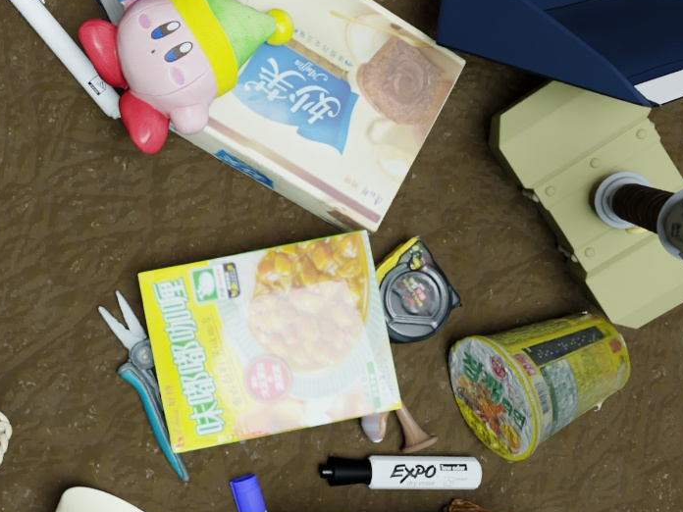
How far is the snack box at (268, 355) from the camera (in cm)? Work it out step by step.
Edges: (153, 358), (384, 313)
Real span across the view ≈ 16.9 cm
Span in the image = √((384 − 153)² + (358 − 313)²) = 235 px
Focal length ≈ 900 px
Depth = focal length × real span / span in the image = 900 × 16.9 / 235 = 64.7 cm
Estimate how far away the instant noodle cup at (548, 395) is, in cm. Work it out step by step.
Edges: (457, 405), (630, 368)
Real span across the view ≈ 13.6 cm
Span in the image = √((630 − 457)² + (405 − 368)²) = 177 px
Depth = focal length × real span / span in the image = 900 × 13.6 / 177 = 69.2 cm
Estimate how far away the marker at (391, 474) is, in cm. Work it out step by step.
Edges: (319, 472), (482, 472)
Real span across the view ≈ 12.6 cm
Span in the image = 482 − 319 = 163 px
Depth = focal length × real span / span in the image = 900 × 12.6 / 163 = 69.6 cm
